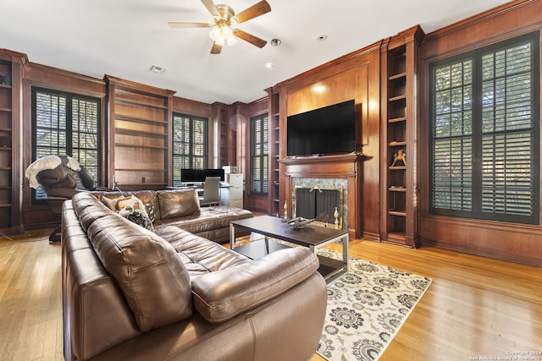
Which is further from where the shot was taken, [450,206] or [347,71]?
[347,71]

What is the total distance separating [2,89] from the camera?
13.0 feet

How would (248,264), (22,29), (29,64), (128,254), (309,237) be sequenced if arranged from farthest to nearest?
(29,64) > (22,29) > (309,237) > (248,264) > (128,254)

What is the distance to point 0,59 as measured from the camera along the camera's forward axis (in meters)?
3.86

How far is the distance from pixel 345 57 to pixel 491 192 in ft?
9.16

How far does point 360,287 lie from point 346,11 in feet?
9.92

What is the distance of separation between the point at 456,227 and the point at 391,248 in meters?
0.87

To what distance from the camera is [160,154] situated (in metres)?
5.77

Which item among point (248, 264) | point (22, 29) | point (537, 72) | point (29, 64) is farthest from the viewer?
point (29, 64)

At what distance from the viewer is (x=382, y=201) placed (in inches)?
142

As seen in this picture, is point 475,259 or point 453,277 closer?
point 453,277

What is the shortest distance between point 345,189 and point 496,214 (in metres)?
1.85

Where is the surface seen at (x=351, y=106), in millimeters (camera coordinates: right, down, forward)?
(1274, -1174, 3809)

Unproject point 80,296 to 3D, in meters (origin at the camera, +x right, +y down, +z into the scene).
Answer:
(-0.52, 0.32, 0.66)

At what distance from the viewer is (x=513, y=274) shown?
245 cm

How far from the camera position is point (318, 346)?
1492 mm

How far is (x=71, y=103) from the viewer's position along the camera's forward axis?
470 cm

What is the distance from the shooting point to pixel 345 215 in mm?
3941

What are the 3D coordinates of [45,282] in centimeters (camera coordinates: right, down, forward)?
(-213, 97, 228)

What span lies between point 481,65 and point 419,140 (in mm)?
1091

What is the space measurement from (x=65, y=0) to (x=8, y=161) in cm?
306

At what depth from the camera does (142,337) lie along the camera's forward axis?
737 mm

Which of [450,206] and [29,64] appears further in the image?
[29,64]
